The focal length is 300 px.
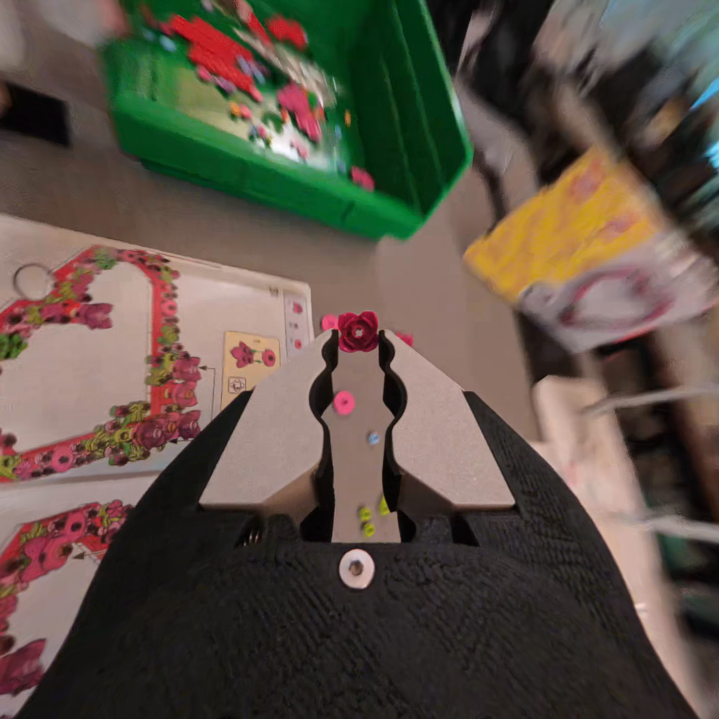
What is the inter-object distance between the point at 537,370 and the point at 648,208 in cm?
19.1

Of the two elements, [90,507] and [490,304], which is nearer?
[90,507]

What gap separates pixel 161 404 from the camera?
14.9 cm

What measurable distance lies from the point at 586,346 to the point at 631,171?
421.7cm

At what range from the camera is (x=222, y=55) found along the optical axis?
0.831 feet

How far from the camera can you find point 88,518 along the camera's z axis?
0.127 meters

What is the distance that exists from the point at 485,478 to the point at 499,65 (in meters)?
2.597

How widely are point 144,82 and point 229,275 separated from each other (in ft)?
0.509

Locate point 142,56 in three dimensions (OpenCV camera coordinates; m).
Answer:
(-0.156, -0.218, 0.217)

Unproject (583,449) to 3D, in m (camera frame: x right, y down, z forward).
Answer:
(0.264, 0.106, 0.355)

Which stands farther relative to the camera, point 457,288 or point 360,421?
point 457,288

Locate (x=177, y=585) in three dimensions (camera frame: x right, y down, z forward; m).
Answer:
(-0.029, 0.036, 0.048)

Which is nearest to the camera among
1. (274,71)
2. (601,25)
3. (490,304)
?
(274,71)

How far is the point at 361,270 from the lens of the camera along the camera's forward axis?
26.7cm

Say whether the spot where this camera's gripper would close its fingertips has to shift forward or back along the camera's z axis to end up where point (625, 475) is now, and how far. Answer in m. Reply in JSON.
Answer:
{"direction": "forward", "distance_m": 0.240}

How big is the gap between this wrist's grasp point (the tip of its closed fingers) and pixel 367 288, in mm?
121

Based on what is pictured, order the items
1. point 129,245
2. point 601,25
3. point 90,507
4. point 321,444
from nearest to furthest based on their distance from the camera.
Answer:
1. point 321,444
2. point 90,507
3. point 129,245
4. point 601,25

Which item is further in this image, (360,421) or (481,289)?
(481,289)

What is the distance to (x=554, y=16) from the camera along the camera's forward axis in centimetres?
373.1

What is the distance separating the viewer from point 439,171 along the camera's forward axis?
23.6 centimetres

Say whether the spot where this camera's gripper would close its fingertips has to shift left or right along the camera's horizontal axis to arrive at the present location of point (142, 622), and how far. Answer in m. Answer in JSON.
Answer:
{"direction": "left", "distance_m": 0.032}

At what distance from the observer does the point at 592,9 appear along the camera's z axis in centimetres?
392.5

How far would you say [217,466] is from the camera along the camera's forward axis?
7.2cm

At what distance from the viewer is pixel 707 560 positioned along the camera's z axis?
3.500ft

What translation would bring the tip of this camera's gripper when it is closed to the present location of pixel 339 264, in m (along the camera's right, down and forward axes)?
(-0.017, -0.067, 0.103)

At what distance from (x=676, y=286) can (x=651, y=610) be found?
36.0 cm

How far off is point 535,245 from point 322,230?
22.9 cm
